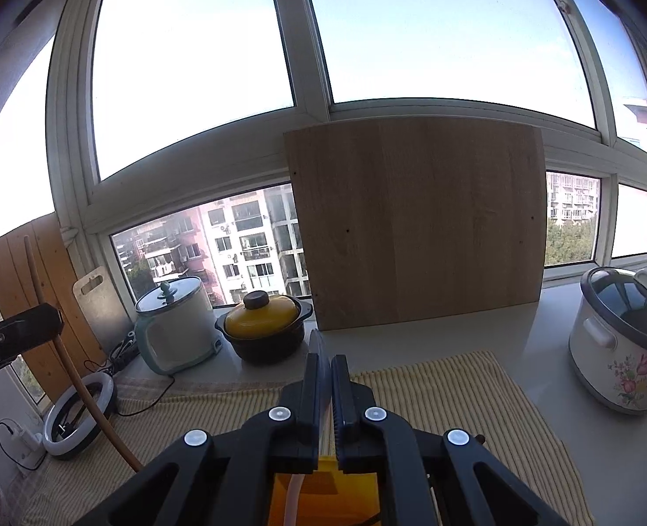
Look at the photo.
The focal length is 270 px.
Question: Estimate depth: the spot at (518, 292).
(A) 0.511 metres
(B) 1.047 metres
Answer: (A) 0.511 metres

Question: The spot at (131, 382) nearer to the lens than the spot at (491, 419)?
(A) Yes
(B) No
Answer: (B) No

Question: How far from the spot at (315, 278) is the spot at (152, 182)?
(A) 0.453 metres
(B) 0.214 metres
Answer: (A) 0.453 metres

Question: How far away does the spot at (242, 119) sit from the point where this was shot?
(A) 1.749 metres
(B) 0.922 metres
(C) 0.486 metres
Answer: (C) 0.486 metres

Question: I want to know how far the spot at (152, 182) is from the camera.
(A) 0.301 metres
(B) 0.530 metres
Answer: (B) 0.530 metres

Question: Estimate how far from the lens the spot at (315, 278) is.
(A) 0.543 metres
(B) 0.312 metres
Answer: (A) 0.543 metres

